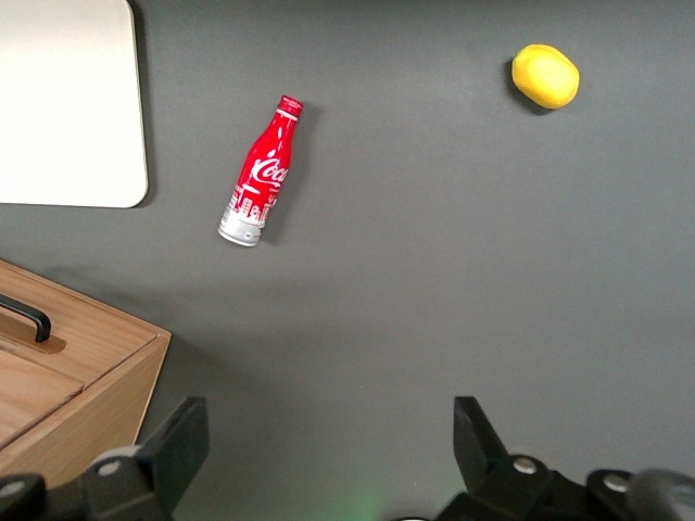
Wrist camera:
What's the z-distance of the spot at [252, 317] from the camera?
Close to 59.4 cm.
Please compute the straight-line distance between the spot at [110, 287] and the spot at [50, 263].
It's about 9.2 cm.
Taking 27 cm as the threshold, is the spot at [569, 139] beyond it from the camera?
Yes
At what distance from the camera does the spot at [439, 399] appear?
Looks like 60.5 cm.
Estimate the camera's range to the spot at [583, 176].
Depth: 52.0 cm.
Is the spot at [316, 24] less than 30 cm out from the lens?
No
